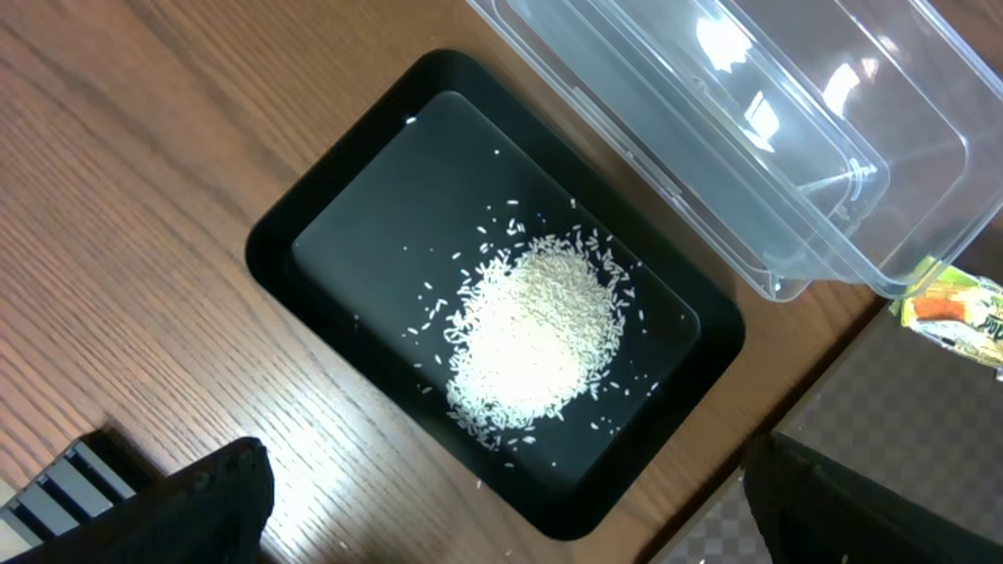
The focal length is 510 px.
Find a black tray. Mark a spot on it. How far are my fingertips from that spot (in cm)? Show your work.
Where the fingertips would meet: at (500, 463), depth ≈ 9.5 cm
Black tray: at (447, 154), depth ≈ 34.8 cm
Forward = object depth − fingertip depth = 34.8 − 9.5 = 25.3 cm
Right of the fingertips ≈ -3.9 cm
Down from the fingertips ≈ -12.2 cm
Straight-line distance = √(forward² + right² + down²) = √(25.3² + (-3.9)² + (-12.2)²) = 28.4 cm
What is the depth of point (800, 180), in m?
0.37
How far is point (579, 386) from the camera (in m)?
0.35
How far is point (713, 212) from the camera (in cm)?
35.7
